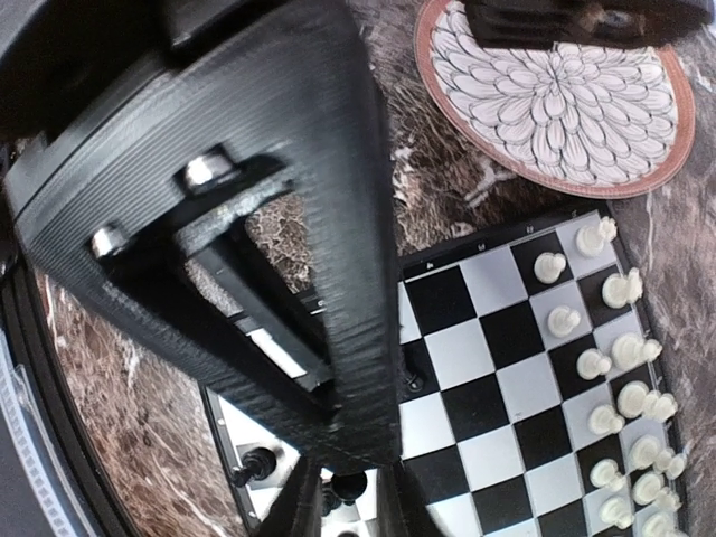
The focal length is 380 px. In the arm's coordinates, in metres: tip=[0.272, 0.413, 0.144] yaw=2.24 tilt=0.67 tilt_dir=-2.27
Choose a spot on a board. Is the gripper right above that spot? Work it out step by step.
Board: pixel (500, 448)
Spot straight below the gripper: (383, 405)
Gap right in the image ≈ 0.067 m
Gap up in the image ≈ -0.027 m
Image right, in the arm's axes = (cos(yaw), sin(yaw)) = (cos(2.24), sin(2.24)) = (-0.620, 0.784)
Image up, in the arm's axes = (-sin(yaw), cos(yaw)) = (-0.784, -0.620)
Move = gap right * image right + gap up * image up = 0.067 * (-0.620, 0.784) + (-0.027) * (-0.784, -0.620) = (-0.020, 0.069) m
Target = tip + move = (0.272, 0.413) + (-0.020, 0.069) = (0.252, 0.482) m
Length of the move = sqrt((-0.020)^2 + 0.069^2) = 0.072 m
Lined up (within 0.02 m)? 0.072 >= 0.02, so no
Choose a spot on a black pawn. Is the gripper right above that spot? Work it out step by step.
Black pawn: pixel (260, 461)
Spot straight below the gripper: (383, 405)
Gap right in the image ≈ -0.069 m
Gap up in the image ≈ -0.036 m
Image right, in the arm's axes = (cos(yaw), sin(yaw)) = (cos(2.24), sin(2.24)) = (-0.620, 0.784)
Image up, in the arm's axes = (-sin(yaw), cos(yaw)) = (-0.784, -0.620)
Move = gap right * image right + gap up * image up = -0.069 * (-0.620, 0.784) + (-0.036) * (-0.784, -0.620) = (0.071, -0.032) m
Target = tip + move = (0.272, 0.413) + (0.071, -0.032) = (0.343, 0.381) m
Length of the move = sqrt(0.071^2 + (-0.032)^2) = 0.078 m
Lined up (within 0.02 m)? 0.078 >= 0.02, so no
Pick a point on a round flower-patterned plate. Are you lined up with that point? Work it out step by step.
Round flower-patterned plate: pixel (593, 122)
Spot straight below the gripper: (383, 405)
Gap right in the image ≈ 0.153 m
Gap up in the image ≈ 0.175 m
Image right, in the arm's axes = (cos(yaw), sin(yaw)) = (cos(2.24), sin(2.24)) = (-0.620, 0.784)
Image up, in the arm's axes = (-sin(yaw), cos(yaw)) = (-0.784, -0.620)
Move = gap right * image right + gap up * image up = 0.153 * (-0.620, 0.784) + 0.175 * (-0.784, -0.620) = (-0.232, 0.011) m
Target = tip + move = (0.272, 0.413) + (-0.232, 0.011) = (0.040, 0.424) m
Length of the move = sqrt((-0.232)^2 + 0.011^2) = 0.232 m
Lined up (within 0.02 m)? 0.232 >= 0.02, so no
